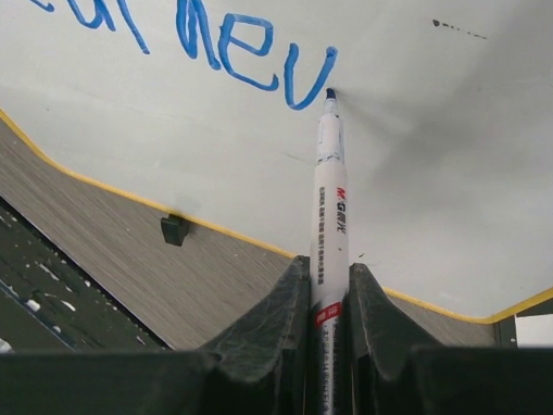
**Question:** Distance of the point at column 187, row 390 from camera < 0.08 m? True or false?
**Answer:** true

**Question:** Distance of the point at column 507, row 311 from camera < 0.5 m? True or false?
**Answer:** true

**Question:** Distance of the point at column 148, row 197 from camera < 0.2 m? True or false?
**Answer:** false

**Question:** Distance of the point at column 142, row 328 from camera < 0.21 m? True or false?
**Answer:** false

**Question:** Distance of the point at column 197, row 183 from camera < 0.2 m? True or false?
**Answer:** false

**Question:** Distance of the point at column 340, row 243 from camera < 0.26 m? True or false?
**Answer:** true

